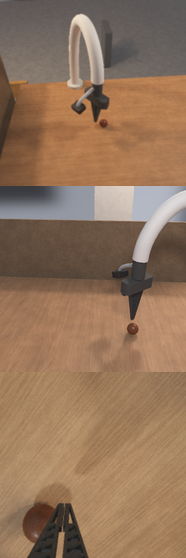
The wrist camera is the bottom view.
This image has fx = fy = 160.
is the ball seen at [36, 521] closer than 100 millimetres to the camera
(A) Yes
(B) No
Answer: (B)
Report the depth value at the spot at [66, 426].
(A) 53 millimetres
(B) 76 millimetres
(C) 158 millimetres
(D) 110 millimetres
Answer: (C)
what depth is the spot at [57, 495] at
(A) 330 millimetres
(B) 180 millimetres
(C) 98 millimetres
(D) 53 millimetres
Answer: (B)
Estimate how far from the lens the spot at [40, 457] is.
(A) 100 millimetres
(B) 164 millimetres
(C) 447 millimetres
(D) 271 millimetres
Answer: (B)
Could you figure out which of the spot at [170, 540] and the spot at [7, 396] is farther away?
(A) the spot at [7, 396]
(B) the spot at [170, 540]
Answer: (B)
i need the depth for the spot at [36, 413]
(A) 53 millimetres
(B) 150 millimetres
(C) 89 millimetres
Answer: (B)
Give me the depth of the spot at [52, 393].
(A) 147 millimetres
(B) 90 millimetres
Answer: (A)
